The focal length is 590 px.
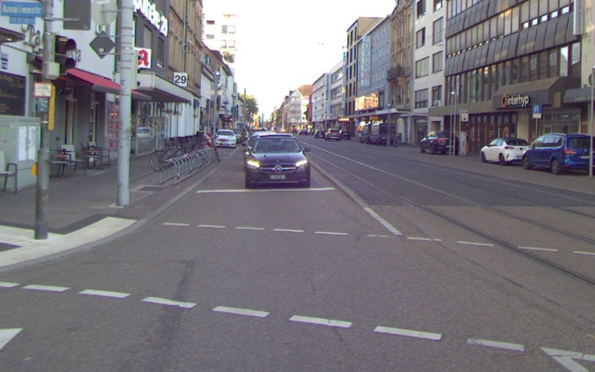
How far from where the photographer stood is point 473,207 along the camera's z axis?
12.0 metres

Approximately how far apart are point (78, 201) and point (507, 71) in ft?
113

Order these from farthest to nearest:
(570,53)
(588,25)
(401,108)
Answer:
(401,108) → (570,53) → (588,25)

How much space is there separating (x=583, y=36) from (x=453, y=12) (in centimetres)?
2166

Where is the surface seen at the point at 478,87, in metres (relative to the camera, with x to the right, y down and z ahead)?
(14.10, -7.37, 44.91)

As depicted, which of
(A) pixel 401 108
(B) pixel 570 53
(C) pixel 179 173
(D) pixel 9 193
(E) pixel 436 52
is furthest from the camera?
(A) pixel 401 108

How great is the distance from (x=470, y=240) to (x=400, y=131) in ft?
203

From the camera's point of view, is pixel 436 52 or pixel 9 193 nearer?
pixel 9 193

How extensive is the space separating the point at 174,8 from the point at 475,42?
77.3ft

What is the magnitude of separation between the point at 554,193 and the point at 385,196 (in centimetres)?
482

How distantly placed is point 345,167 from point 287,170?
7241 mm

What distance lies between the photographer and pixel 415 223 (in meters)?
9.89

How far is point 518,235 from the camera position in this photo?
893 cm

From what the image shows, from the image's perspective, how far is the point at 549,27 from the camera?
33.5m

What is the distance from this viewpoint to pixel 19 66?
14984 millimetres

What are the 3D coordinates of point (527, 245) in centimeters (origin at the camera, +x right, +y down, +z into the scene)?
(320, 78, 821)

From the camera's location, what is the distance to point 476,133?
45.5 meters

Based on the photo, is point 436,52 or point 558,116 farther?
point 436,52

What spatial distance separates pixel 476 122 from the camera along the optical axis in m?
45.7

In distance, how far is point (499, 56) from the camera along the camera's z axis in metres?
40.4

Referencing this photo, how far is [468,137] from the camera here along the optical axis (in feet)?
157

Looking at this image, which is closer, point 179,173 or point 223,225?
point 223,225

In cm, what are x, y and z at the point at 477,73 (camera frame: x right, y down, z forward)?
(1405, -837, 4473)
